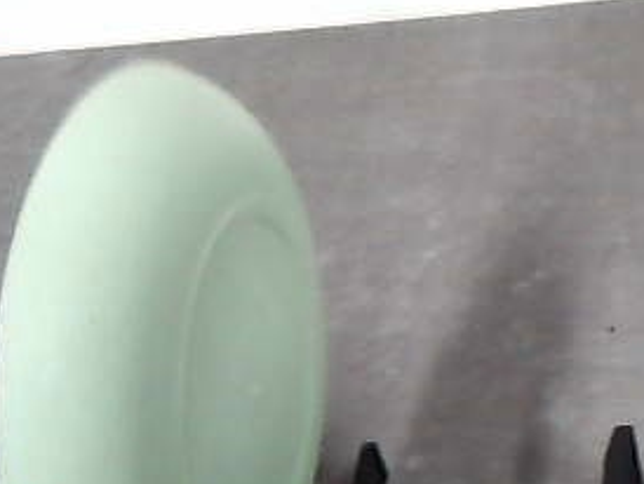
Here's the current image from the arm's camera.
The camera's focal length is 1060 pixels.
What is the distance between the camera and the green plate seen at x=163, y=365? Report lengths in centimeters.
30.2 centimeters
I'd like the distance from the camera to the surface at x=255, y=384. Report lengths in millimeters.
363 millimeters
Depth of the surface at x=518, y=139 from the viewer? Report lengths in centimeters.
65.5 centimeters
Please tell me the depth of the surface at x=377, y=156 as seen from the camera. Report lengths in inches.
26.9 inches
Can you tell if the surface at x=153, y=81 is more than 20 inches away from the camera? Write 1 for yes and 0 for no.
0
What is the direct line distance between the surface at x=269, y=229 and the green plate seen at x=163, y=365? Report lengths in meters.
0.085 meters
